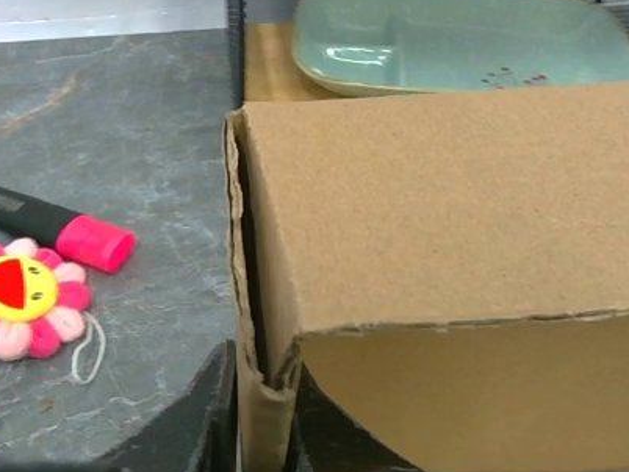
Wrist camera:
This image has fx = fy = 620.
1. Calculate the distance from the surface at column 3, row 100 to the surface at column 291, row 169.
Roughly 0.374 m.
2. What's the distance between the surface at column 345, row 183 and the surface at column 172, row 14?
Just about 0.430 m.
3. Is the surface at column 291, row 169 at less than 0.087 m from the camera? Reply YES or NO.
NO
4. Next, the distance between the surface at column 22, row 272 and the surface at column 287, row 383.
roughly 0.236 m
5. For this image, determine the depth of the surface at column 520, row 52.
0.440 m from the camera.
6. Would you say the surface at column 22, row 272 is behind the surface at column 172, row 14, depth-wise, from the camera's view? Reply YES or NO.
NO
7. What's the distance to the surface at column 3, row 100 from the camera position?
0.415 m.
8. Which of the surface at column 287, row 383 and the surface at column 345, row 183 is at the front, depth-wise?
The surface at column 287, row 383, I think.
